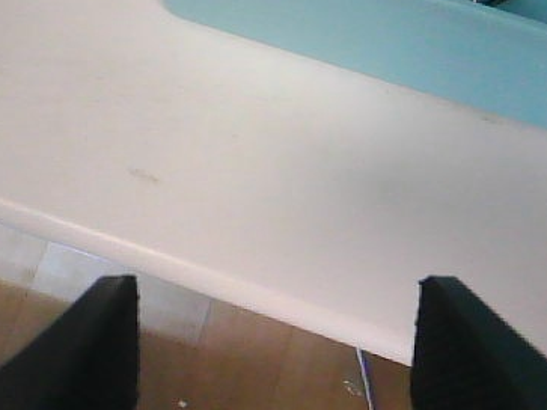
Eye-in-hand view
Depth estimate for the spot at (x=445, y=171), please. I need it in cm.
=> It's 34.0 cm away.
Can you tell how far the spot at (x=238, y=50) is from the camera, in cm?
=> It's 33.9 cm away.
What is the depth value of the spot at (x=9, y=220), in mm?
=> 322 mm from the camera.
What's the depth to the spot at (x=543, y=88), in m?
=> Depth: 0.291 m.
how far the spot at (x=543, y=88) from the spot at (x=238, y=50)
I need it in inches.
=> Roughly 5.3 in.
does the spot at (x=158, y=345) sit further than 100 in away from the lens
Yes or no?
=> no
